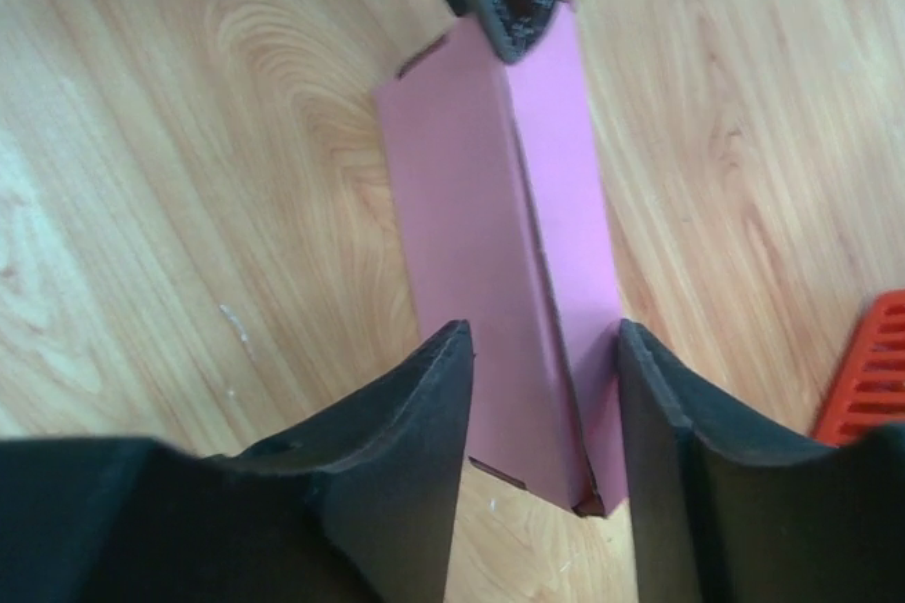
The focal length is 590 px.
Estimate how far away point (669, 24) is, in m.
0.289
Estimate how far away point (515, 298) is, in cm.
15.0
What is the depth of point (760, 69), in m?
0.331
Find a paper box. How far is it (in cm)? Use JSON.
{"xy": [484, 120], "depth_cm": 14.7}
